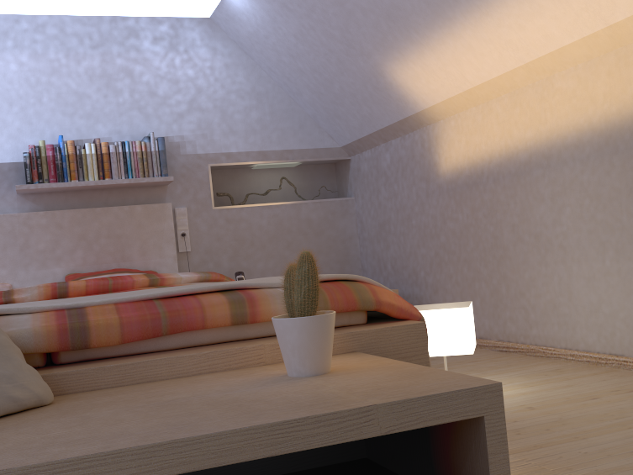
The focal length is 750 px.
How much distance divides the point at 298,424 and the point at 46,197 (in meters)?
3.77

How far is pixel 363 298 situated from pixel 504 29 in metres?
1.71

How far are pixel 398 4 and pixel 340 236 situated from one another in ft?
6.57

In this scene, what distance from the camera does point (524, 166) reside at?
3.47 metres

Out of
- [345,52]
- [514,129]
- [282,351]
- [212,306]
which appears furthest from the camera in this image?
[345,52]

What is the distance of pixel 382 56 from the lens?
13.1ft

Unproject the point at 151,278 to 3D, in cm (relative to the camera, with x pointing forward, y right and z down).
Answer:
(365, -81, 20)

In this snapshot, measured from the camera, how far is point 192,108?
4.90 metres

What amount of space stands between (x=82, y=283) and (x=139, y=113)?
161cm

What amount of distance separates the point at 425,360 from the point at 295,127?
3.36m

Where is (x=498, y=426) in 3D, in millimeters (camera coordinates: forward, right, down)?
(1325, 324, 338)

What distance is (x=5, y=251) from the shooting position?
4.35 m

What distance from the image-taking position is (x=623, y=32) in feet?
9.23

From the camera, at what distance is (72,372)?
5.52ft

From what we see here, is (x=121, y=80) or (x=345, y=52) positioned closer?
(x=345, y=52)

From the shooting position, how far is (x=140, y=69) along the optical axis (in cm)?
480

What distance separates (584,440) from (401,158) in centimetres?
279

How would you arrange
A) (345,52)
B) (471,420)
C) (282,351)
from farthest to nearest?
(345,52) → (282,351) → (471,420)

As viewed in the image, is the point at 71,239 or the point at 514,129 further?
the point at 71,239

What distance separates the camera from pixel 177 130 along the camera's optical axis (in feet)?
15.9

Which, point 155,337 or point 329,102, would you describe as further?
point 329,102

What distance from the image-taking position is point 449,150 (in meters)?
4.07

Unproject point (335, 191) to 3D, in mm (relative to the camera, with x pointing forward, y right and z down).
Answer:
(5554, 143, -341)
